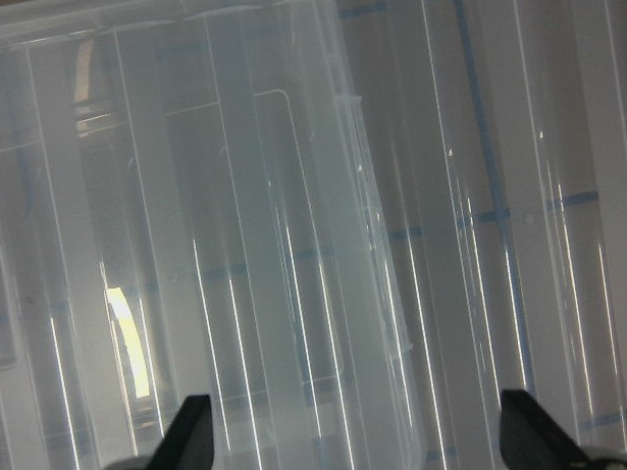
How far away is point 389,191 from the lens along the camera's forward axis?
49.7 cm

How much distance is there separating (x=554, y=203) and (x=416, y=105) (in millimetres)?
179

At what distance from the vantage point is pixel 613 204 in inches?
19.57

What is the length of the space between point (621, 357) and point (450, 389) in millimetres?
188

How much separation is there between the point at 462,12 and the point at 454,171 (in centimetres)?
16.4

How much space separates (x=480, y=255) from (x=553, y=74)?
0.203 metres

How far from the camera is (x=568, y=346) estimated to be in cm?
50.5

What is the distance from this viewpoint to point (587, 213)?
498mm

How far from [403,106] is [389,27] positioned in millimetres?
82

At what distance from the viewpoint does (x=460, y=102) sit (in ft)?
1.615

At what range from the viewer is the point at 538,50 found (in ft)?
1.605

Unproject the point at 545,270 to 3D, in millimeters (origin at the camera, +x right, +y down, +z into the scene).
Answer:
(247, 38, 501)

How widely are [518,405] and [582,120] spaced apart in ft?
1.500

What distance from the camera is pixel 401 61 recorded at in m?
0.490

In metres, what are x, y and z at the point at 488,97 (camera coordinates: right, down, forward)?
(0.183, -0.144, 0.492)

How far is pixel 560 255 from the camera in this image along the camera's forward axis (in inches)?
19.68

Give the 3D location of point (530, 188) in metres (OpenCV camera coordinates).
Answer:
(0.229, -0.049, 0.497)

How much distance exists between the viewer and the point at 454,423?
20.06 inches
